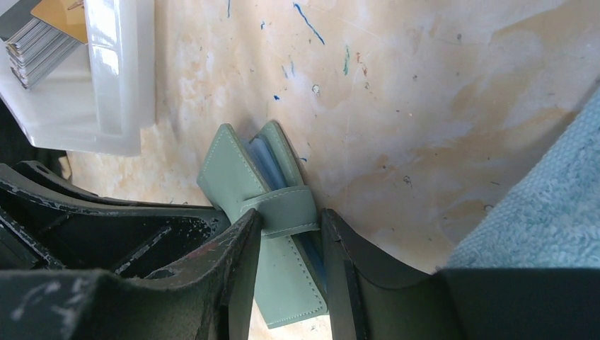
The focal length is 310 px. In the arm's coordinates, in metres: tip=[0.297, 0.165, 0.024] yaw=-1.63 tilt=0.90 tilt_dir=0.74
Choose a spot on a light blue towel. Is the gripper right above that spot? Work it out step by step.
Light blue towel: pixel (538, 231)
Where the gripper would land: (292, 214)
Error right in the image ≈ 0.093 m
Error up in the image ≈ 0.026 m (measured in the arm's xy plane; from this camera angle, the point appears below the landing spot)
Image right, in the arm's axes = (cos(yaw), sin(yaw)) = (cos(-1.63), sin(-1.63)) = (-0.059, -0.998)
Image up, in the arm's axes = (-sin(yaw), cos(yaw)) = (0.998, -0.059)
Move = error right × image right + error up × image up = 0.093 × (-0.059, -0.998) + 0.026 × (0.998, -0.059) = (0.020, -0.094) m
Target = tip + move = (0.297, 0.165) + (0.020, -0.094) = (0.317, 0.071) m
Distance to move = √(0.020² + (-0.094)²) = 0.096 m
Lined up (within 0.02 m)? 0.096 ≥ 0.02, so no
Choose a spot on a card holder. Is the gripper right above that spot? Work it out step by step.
Card holder: pixel (246, 170)
Where the gripper would land: (292, 214)
Error right in the image ≈ -0.027 m
Error up in the image ≈ 0.018 m
Image right, in the arm's axes = (cos(yaw), sin(yaw)) = (cos(-1.63), sin(-1.63)) = (-0.059, -0.998)
Image up, in the arm's axes = (-sin(yaw), cos(yaw)) = (0.998, -0.059)
Move = error right × image right + error up × image up = -0.027 × (-0.059, -0.998) + 0.018 × (0.998, -0.059) = (0.020, 0.026) m
Target = tip + move = (0.297, 0.165) + (0.020, 0.026) = (0.317, 0.191) m
Distance to move = √(0.020² + 0.026²) = 0.033 m
Lined up (within 0.02 m)? 0.033 ≥ 0.02, so no
